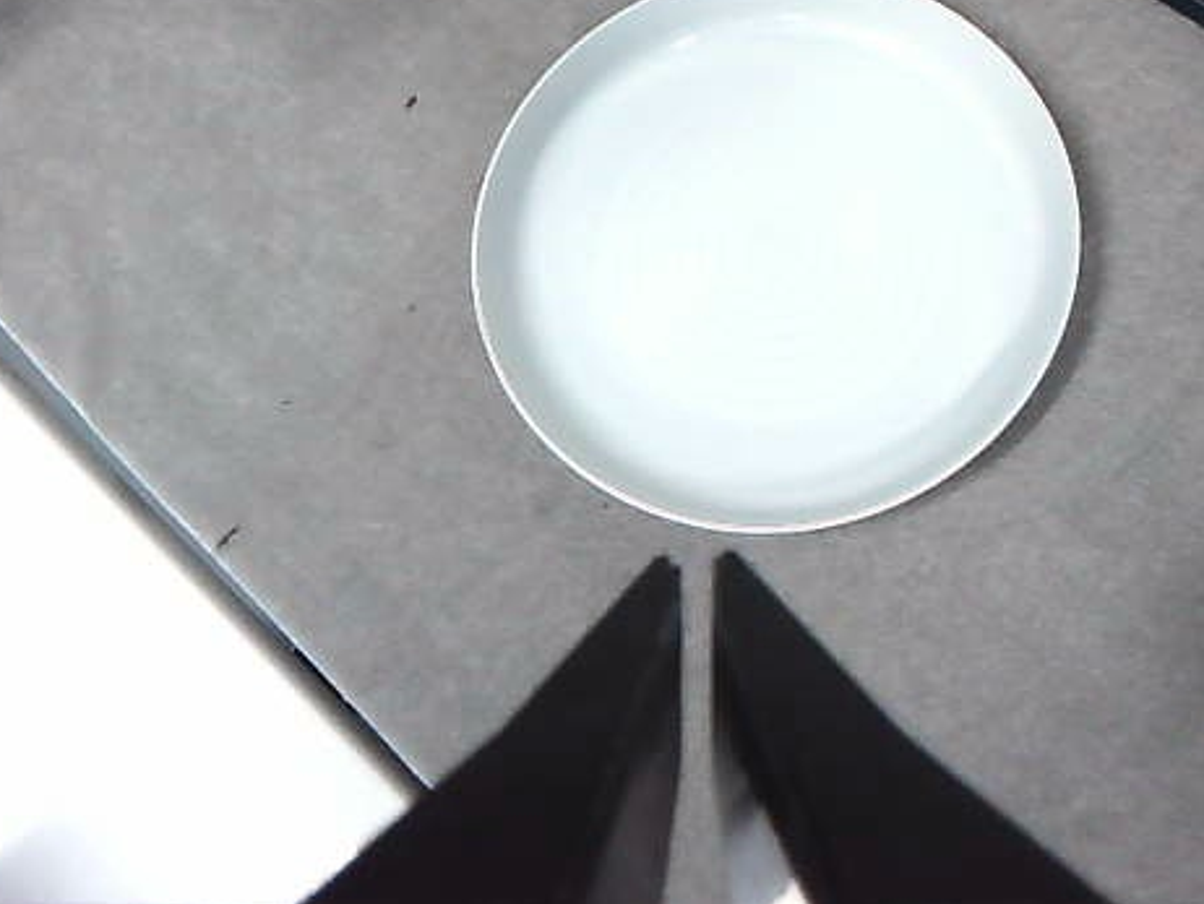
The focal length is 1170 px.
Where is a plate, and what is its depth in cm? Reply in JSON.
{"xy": [777, 225], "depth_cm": 37.4}
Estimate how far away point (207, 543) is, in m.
0.374
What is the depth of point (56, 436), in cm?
39.3
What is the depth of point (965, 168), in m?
0.369
